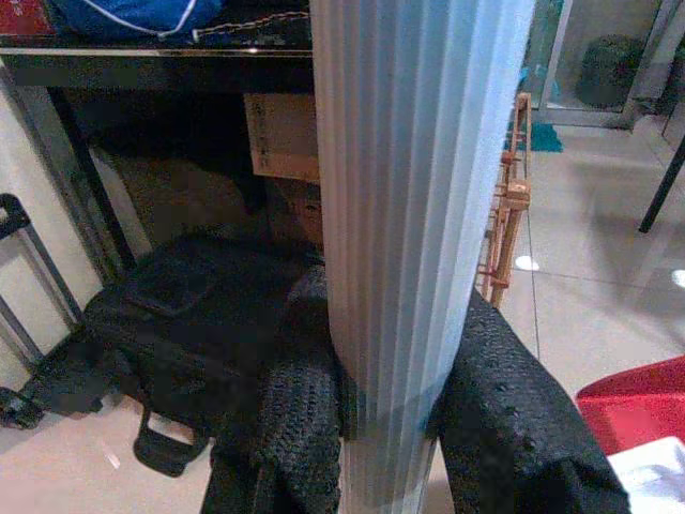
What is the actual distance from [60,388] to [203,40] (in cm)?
77.8

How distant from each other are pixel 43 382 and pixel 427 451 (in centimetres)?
111.3

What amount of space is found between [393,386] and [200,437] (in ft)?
3.113

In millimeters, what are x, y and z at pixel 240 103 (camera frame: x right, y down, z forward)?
(-209, -306, 880)

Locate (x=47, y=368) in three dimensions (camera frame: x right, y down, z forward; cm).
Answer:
(-65.6, 25.1, 96.5)

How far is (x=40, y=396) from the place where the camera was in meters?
0.928

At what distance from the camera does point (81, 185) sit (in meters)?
1.011

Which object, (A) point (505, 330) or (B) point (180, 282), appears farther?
(B) point (180, 282)

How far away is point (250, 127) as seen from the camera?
0.880 meters

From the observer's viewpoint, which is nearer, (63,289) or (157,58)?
(157,58)

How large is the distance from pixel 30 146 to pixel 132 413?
0.626 metres

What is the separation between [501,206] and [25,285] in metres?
1.031

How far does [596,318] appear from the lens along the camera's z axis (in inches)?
44.15

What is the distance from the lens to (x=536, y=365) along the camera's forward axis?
6.8cm

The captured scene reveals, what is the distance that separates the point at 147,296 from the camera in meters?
0.927

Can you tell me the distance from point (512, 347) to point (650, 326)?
1276 millimetres

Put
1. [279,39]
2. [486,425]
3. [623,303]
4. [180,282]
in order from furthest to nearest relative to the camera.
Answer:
[623,303] → [180,282] → [279,39] → [486,425]

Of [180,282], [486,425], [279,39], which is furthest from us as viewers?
[180,282]

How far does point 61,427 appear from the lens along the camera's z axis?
0.952m

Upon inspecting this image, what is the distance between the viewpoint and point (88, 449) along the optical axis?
909 millimetres

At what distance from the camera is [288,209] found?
1024 millimetres

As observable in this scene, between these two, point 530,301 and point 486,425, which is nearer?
point 486,425

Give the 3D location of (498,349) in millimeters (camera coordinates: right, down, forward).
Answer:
(24, 15, 69)
